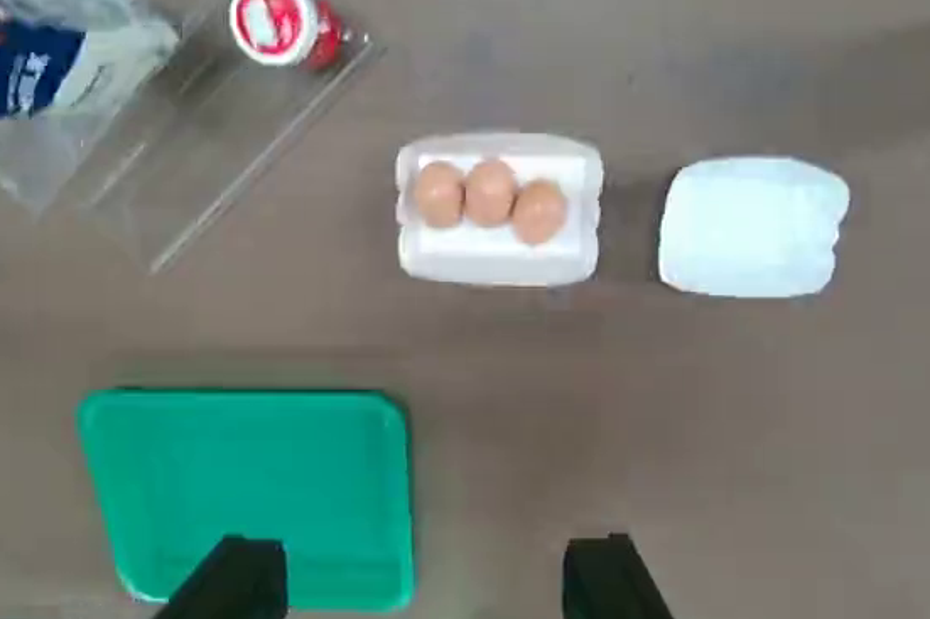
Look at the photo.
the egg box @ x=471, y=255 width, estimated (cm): 17.3
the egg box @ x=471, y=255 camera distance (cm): 56.8
